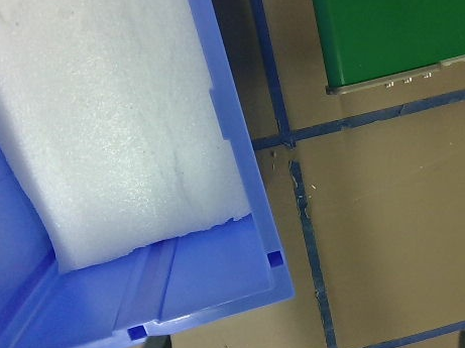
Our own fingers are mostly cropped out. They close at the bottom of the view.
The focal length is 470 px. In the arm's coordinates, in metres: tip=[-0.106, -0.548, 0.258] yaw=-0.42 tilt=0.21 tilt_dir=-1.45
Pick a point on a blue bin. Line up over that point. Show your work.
Blue bin: pixel (24, 320)
Going straight down, the gripper lands at: (273, 215)
Error right in the image: about -0.170 m
Error up in the image: about -0.085 m
Image right, in the arm's axes = (cos(yaw), sin(yaw)) = (cos(-0.42), sin(-0.42)) = (0.913, -0.408)
Image up, in the arm's axes = (-sin(yaw), cos(yaw)) = (0.408, 0.913)
Move = error right * image right + error up * image up = -0.170 * (0.913, -0.408) + (-0.085) * (0.408, 0.913) = (-0.190, -0.008) m
New position = tip + move = (-0.106, -0.548) + (-0.190, -0.008) = (-0.296, -0.556) m
Length of the move = sqrt((-0.190)^2 + (-0.008)^2) = 0.190 m
Lined up before the move (within 0.02 m)? 0.190 >= 0.02, so no
